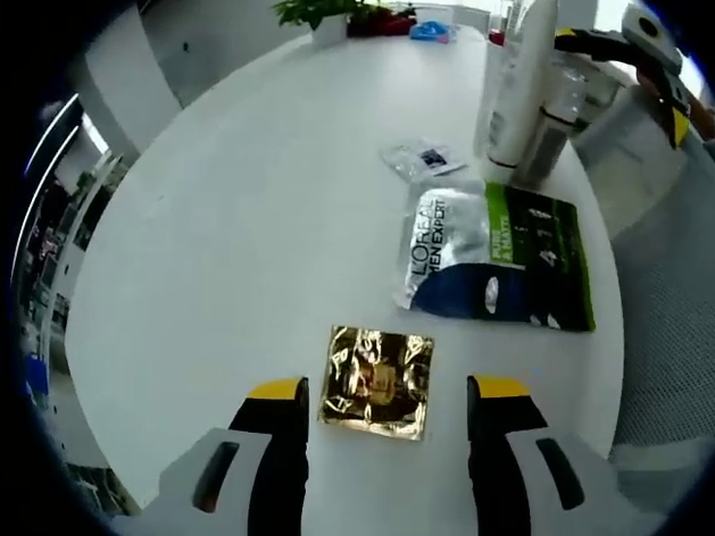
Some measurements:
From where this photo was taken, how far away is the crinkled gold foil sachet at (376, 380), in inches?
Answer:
Around 5.2 in
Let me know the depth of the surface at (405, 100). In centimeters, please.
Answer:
Around 26.4 cm
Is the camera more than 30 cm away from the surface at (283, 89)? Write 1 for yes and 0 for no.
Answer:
1
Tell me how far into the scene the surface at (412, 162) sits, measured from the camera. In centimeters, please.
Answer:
Around 20.1 cm
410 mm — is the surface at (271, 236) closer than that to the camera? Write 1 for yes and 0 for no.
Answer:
1
